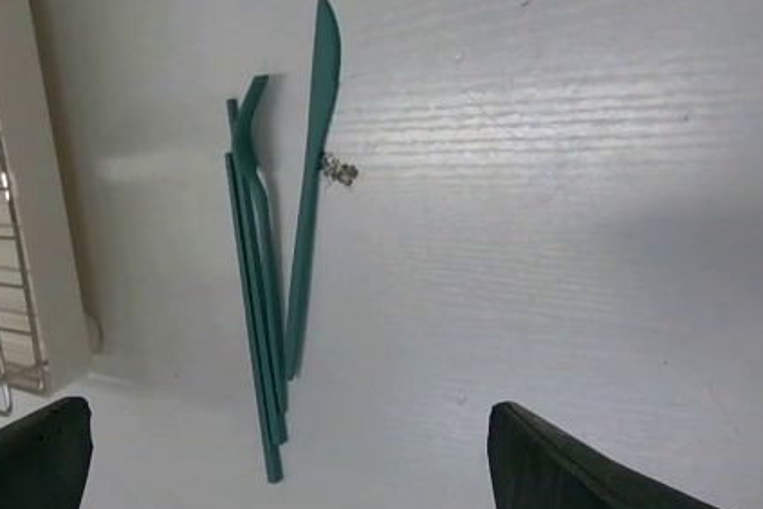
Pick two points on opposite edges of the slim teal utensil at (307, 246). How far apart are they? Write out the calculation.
Physical span ≈ 18.2 cm
Edges: (294, 376), (331, 10)
Span in pixels = √((331 − 294)² + (376 − 10)²) = 368 px
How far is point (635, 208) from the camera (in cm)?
25.7
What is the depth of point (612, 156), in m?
0.257
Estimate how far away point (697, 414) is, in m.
0.263
